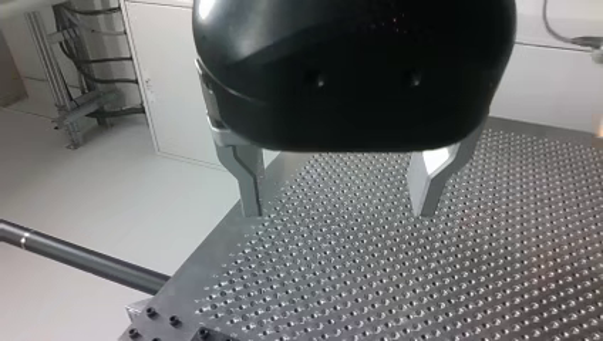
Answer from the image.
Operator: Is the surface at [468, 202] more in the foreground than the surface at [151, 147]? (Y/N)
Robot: Y
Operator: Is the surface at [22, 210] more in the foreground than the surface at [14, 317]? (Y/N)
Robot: N
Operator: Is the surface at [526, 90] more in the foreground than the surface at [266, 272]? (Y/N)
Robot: N
